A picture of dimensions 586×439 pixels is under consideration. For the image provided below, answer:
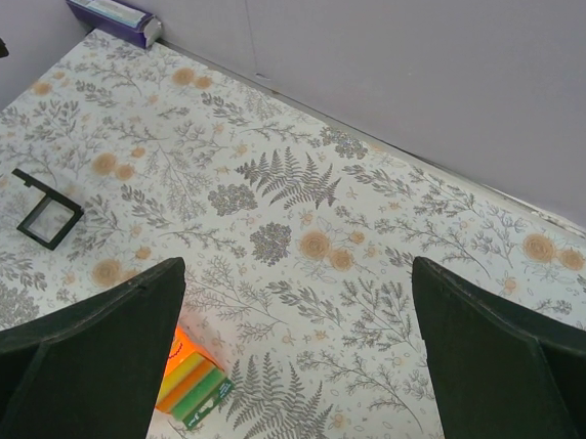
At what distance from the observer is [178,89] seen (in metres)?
0.671

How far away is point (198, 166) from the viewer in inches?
23.86

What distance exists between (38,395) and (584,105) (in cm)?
44.8

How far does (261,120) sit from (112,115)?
0.828 ft

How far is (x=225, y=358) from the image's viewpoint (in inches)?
19.29

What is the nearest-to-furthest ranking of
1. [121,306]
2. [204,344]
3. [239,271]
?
[121,306], [204,344], [239,271]

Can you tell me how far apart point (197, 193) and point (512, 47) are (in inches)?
16.81

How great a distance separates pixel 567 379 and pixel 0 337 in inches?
3.91

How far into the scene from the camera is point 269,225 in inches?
21.90

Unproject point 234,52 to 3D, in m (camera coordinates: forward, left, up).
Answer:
(0.627, 0.092, 0.262)

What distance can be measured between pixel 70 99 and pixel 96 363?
729mm

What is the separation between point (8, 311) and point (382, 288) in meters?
0.496

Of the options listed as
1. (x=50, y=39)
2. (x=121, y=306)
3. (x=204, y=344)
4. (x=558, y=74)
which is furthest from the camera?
(x=50, y=39)

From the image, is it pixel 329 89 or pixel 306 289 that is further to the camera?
pixel 329 89

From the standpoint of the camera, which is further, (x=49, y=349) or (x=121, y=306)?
(x=121, y=306)

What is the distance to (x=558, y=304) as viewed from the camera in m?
0.471

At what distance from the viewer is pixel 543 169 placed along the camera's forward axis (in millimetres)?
450

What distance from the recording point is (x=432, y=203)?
54.2 centimetres

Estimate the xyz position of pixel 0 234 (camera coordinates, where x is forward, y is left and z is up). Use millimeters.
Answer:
(590, 427, -22)

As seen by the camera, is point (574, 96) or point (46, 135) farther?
point (46, 135)

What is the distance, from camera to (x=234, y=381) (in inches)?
18.86

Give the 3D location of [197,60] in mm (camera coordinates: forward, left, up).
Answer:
(695, 166, 275)

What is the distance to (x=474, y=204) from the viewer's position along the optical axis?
0.533 meters
